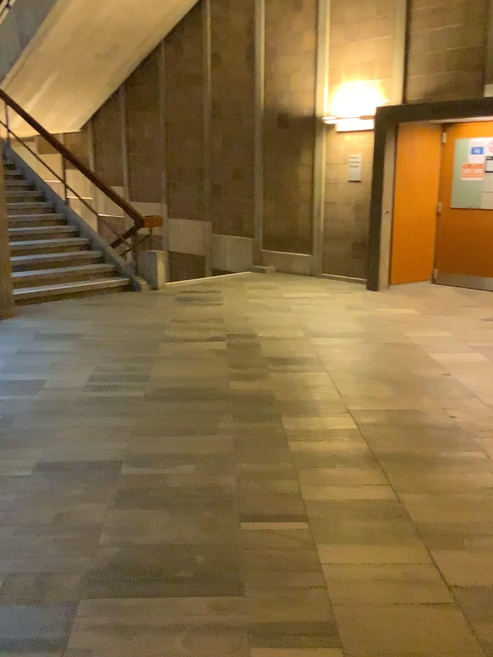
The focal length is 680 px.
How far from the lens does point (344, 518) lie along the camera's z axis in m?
3.04

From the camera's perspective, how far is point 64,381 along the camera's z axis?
16.0 ft

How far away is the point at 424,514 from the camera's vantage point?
308cm

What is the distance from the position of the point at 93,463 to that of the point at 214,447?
0.67m

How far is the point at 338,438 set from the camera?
12.9ft

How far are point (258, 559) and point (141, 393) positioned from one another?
210cm

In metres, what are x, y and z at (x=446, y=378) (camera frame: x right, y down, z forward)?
(1.45, 0.36, 4.98)

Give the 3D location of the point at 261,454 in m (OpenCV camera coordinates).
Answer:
(0.08, 0.69, 3.70)

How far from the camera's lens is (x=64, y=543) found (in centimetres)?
280

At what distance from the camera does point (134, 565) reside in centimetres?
265

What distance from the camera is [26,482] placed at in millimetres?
3325

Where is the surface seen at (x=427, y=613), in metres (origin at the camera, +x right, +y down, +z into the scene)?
(0.63, 0.99, 2.39)

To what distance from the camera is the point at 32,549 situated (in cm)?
275

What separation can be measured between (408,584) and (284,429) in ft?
5.18

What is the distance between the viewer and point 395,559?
2.72 metres
